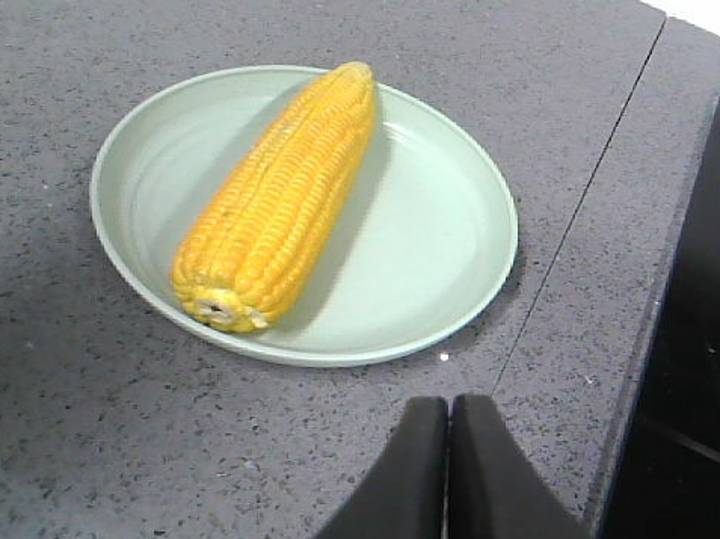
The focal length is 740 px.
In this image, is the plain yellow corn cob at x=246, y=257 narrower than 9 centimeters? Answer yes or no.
yes

